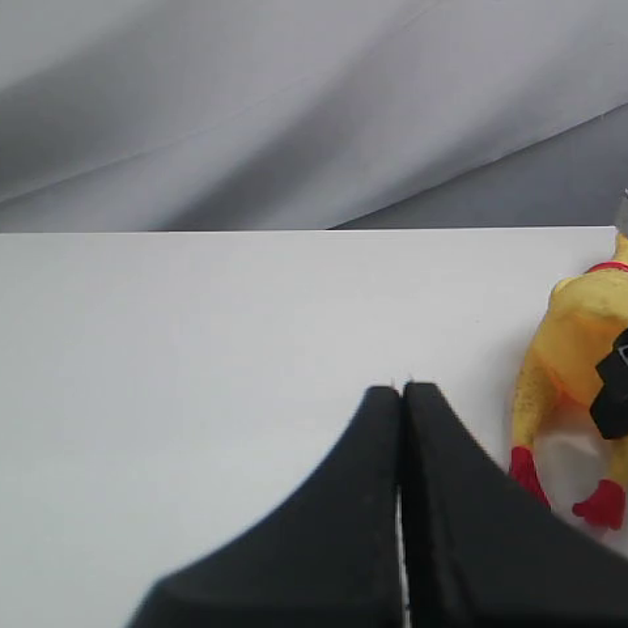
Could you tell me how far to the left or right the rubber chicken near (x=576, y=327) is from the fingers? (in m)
right by 0.102
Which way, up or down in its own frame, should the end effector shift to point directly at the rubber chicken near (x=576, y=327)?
down
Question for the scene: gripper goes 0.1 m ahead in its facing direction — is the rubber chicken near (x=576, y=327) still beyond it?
Yes
